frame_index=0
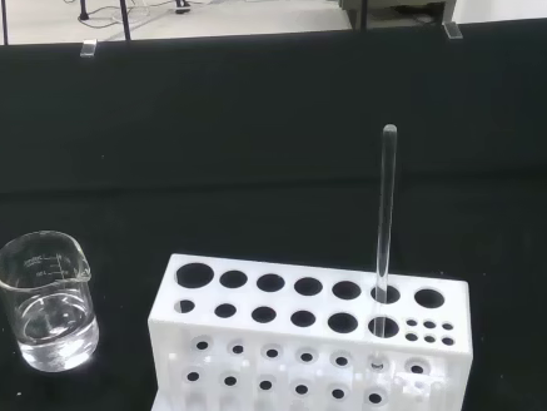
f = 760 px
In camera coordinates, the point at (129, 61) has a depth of 101.4 cm.
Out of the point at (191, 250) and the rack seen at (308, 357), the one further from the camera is the point at (191, 250).
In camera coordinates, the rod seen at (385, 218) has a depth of 49.6 cm.
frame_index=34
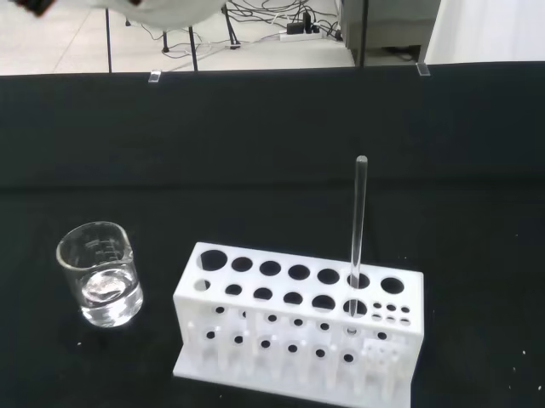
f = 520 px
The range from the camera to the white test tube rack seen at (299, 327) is 54.9 cm.
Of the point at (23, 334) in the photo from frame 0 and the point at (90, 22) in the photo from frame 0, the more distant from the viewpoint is the point at (90, 22) in the photo from frame 0.
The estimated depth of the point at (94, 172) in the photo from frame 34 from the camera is 76.5 cm.
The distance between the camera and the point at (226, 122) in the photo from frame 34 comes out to 85.5 cm.
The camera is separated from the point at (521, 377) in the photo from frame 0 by 61.3 cm.
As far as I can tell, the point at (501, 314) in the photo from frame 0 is 66.3 cm from the camera.
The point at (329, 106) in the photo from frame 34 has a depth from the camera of 88.5 cm.
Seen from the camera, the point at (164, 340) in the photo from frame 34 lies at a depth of 55.2 cm.
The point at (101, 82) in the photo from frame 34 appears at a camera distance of 96.3 cm.
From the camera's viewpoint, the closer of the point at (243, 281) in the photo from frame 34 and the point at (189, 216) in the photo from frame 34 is the point at (243, 281) in the photo from frame 34.
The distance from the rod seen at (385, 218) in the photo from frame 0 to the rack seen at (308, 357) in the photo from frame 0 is 12.0 cm.
